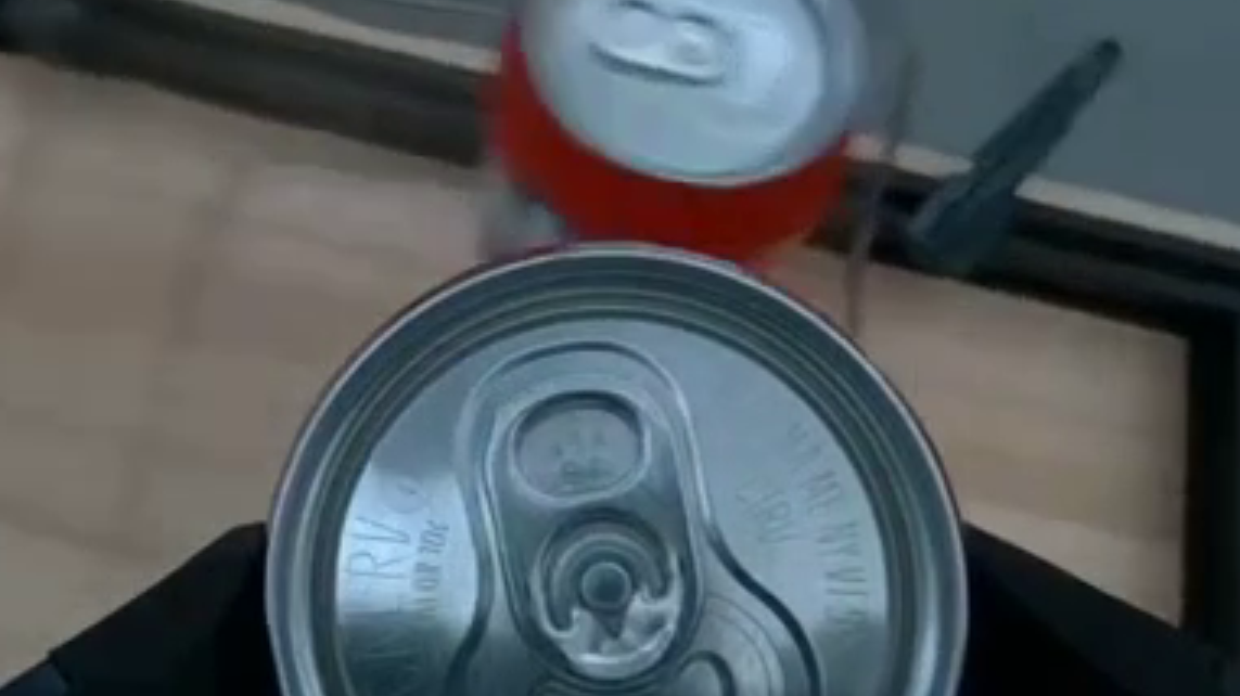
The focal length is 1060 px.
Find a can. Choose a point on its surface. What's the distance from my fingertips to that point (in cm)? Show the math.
Where the fingertips would meet: at (588, 564), depth ≈ 10.9 cm
Can: at (616, 570), depth ≈ 8.7 cm
Ahead = object depth - fingertip depth = 8.7 - 10.9 = -2.2 cm
Right of the fingertips ≈ 0.0 cm
Down from the fingertips ≈ -0.3 cm
Distance = √(ahead² + right² + down²) = √((-2.2)² + 0.0² + (-0.3)²) = 2.2 cm
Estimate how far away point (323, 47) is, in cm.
31.2
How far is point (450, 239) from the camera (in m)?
0.303
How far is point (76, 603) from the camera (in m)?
0.268
